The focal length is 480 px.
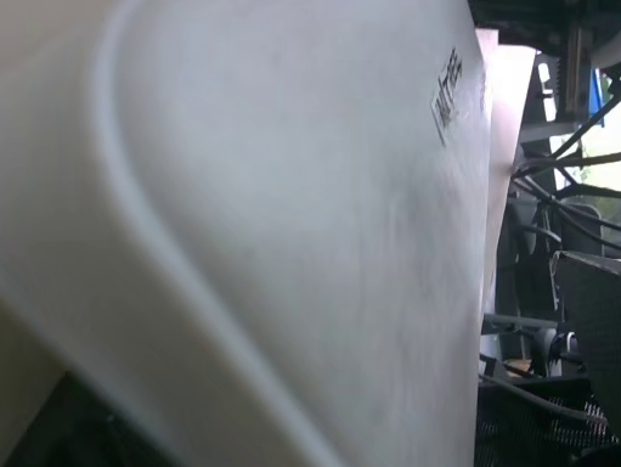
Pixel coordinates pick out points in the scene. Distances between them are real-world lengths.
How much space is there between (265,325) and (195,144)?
28 millimetres

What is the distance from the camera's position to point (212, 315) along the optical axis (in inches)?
2.66

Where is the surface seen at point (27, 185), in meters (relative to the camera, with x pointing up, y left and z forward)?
(0.007, 0.038, 0.067)

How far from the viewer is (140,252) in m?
0.063

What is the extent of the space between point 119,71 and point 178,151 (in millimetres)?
13

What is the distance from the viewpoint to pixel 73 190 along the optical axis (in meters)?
0.063

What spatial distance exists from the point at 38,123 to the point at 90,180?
0.013 metres

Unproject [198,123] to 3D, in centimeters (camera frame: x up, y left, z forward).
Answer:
(1.5, 1.5, 6.6)

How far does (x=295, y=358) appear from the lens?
0.073 m

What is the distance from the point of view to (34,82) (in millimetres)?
73

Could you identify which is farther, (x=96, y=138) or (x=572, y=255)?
(x=572, y=255)

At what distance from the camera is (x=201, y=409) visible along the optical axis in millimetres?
73

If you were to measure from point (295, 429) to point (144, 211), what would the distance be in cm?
4.0

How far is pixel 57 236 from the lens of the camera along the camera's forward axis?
6.6 centimetres

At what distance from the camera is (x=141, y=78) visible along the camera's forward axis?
64 millimetres

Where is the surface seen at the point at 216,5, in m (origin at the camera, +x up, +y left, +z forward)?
(0.034, 0.014, 0.073)

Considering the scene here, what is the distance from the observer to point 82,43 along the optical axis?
2.70 inches

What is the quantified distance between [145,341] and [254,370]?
1.6cm
